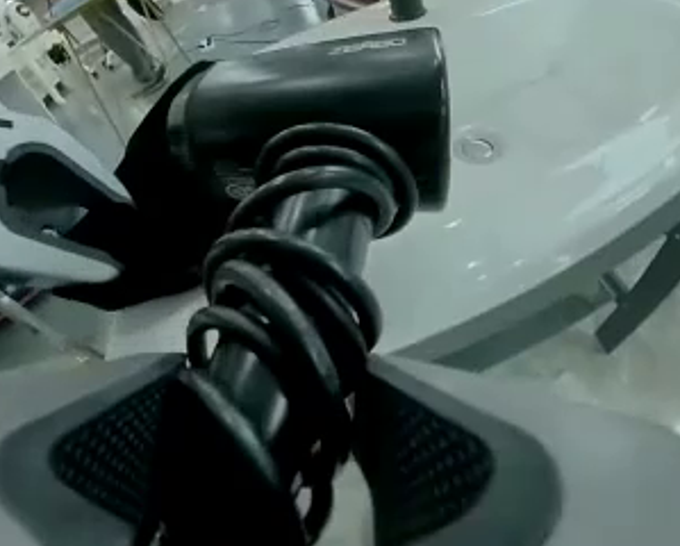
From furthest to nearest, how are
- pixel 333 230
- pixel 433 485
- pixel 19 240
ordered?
pixel 19 240 → pixel 333 230 → pixel 433 485

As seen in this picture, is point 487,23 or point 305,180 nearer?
point 305,180

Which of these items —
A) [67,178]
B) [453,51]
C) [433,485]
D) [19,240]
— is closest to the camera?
[433,485]

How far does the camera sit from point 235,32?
74.19 inches

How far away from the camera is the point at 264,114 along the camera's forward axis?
0.380 feet

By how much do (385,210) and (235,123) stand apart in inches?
2.59

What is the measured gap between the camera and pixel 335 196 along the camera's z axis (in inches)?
4.37

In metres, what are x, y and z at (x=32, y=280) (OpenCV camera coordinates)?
(-0.160, 0.013, 0.140)

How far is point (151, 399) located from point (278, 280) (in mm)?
49

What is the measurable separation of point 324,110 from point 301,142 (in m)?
0.015

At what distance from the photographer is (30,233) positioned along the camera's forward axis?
5.46 inches

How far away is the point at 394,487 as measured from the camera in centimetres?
10.5

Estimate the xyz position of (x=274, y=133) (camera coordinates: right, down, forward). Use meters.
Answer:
(-0.024, -0.052, 0.118)

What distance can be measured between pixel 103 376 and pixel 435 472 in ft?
0.290

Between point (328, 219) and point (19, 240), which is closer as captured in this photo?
point (328, 219)

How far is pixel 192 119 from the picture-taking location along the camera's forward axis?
0.118m

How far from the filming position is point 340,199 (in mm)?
111

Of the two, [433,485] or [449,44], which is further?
[449,44]

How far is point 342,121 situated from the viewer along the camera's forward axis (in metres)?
0.114

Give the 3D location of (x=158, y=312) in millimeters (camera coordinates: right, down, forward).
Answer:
(-115, 30, 204)

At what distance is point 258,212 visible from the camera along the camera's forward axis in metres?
0.111

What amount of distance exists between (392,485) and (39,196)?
252 mm

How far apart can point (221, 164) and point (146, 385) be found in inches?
3.43
